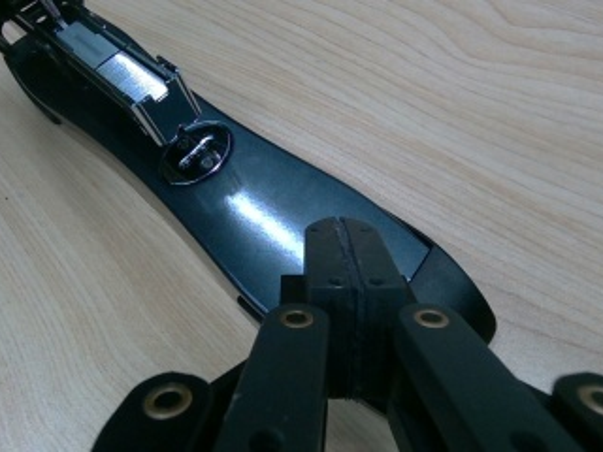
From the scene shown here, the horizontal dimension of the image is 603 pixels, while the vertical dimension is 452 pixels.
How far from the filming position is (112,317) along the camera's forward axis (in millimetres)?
139

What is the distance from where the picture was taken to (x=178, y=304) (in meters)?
0.137

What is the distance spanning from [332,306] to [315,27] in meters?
0.162

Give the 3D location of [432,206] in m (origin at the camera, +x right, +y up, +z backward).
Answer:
(0.044, 0.007, -0.137)

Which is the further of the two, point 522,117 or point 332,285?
point 522,117

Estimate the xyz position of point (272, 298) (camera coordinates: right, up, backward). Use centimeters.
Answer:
(-0.8, -1.9, -10.7)

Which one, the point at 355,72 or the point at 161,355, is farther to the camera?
the point at 355,72

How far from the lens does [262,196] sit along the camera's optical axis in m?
0.135

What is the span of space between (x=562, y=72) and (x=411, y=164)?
70 millimetres

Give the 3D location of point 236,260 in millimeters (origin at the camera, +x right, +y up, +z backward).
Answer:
(-20, -11, -128)

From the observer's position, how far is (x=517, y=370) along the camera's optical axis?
11.0 centimetres

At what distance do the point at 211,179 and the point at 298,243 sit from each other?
0.142ft

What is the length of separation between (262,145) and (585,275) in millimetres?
109

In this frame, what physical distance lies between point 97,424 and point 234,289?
0.187 ft

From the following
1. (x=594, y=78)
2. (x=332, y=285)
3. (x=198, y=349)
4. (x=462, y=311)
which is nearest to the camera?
(x=332, y=285)

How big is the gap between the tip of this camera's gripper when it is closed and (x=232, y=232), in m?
0.037

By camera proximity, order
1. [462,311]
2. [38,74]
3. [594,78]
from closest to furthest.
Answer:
[462,311]
[594,78]
[38,74]

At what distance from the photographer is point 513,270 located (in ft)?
0.402

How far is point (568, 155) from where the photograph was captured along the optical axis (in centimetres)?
13.7

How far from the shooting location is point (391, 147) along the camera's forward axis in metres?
0.152

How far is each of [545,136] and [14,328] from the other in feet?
0.650

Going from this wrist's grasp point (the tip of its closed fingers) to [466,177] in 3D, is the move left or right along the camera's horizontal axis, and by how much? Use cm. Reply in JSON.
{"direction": "right", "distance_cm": 4.7}

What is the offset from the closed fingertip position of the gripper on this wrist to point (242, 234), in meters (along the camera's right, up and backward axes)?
(-0.028, 0.004, -0.019)

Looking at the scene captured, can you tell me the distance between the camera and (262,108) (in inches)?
6.79

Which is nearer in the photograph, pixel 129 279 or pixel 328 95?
pixel 129 279

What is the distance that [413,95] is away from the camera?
0.162m

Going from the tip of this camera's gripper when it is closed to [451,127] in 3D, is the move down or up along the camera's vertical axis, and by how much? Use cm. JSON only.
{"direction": "up", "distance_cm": 4.3}
